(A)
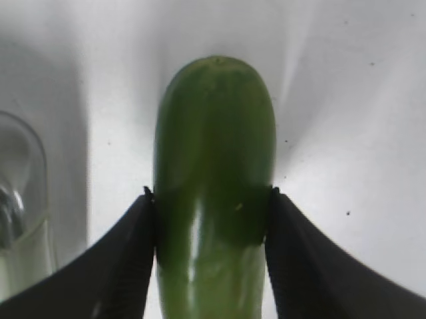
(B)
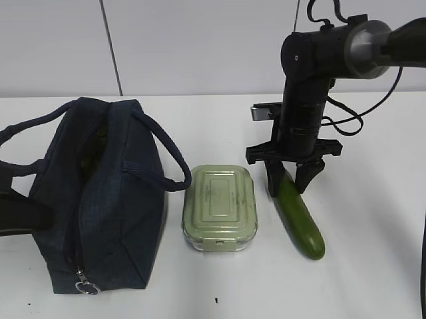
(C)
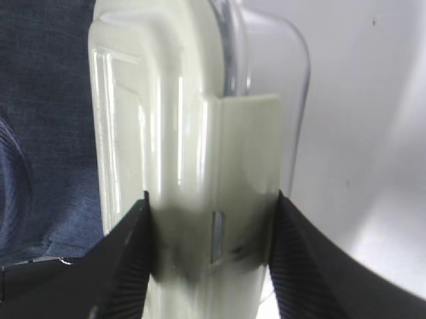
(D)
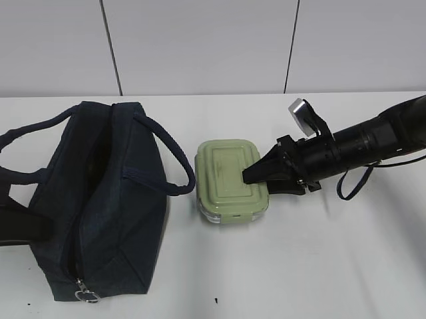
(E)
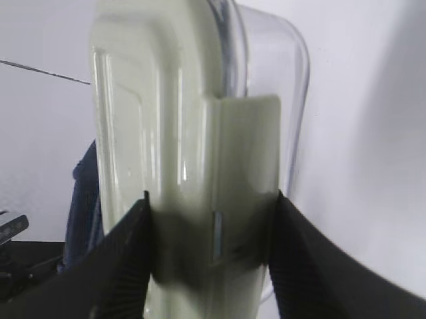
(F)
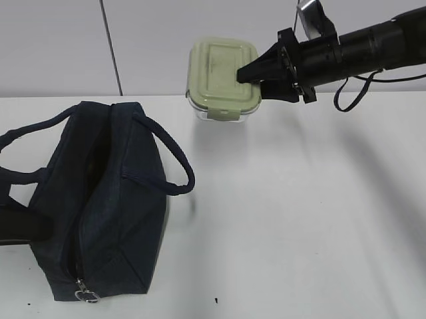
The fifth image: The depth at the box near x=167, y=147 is 9.5 cm.
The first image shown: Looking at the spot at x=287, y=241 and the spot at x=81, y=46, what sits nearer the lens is the spot at x=287, y=241.
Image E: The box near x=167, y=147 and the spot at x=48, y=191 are 78.2 cm apart.
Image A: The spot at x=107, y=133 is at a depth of 13.3 cm.
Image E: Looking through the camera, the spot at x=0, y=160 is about 70.8 cm away.
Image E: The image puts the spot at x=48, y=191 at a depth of 77.3 cm.
